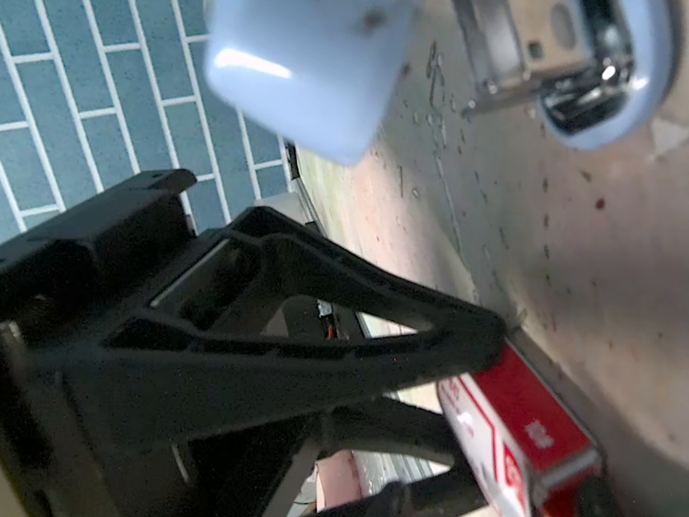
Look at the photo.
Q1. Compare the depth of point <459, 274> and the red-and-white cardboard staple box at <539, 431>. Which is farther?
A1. point <459, 274>

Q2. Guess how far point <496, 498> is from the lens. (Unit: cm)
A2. 11.4 centimetres

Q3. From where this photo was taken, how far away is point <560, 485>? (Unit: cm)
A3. 9.1 centimetres

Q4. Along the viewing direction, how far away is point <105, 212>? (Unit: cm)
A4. 14.0 centimetres

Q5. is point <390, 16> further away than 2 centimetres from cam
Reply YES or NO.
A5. YES

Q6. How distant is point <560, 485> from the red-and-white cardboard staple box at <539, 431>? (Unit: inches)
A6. 0.4 inches

